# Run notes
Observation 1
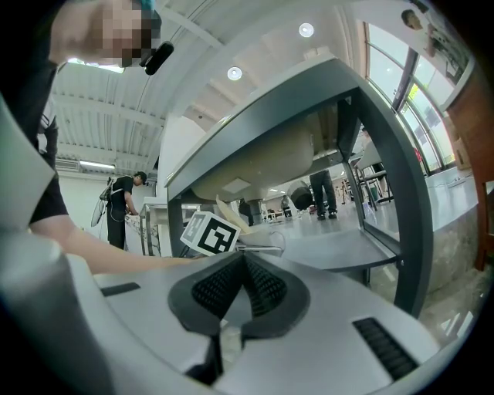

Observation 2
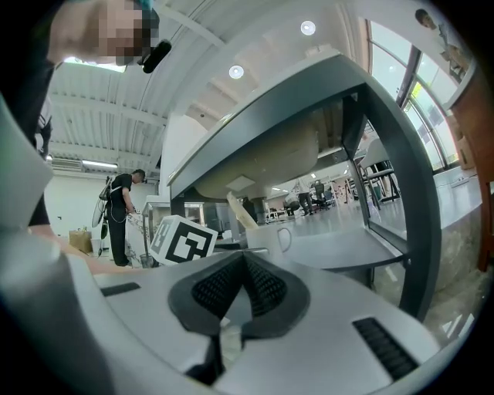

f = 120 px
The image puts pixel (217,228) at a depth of 1.42 m.
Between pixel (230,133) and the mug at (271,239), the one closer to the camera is pixel (230,133).
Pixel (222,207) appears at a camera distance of 1.54 m.
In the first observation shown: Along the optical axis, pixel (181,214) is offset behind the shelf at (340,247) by 0.25 m.
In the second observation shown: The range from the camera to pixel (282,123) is 0.16 m.
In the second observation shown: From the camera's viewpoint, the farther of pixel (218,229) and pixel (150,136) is pixel (150,136).
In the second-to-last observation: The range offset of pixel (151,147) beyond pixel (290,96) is 2.44 m.
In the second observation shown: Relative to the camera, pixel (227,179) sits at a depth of 0.34 m.
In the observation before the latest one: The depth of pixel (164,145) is 1.51 m.
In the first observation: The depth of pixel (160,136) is 2.15 m.
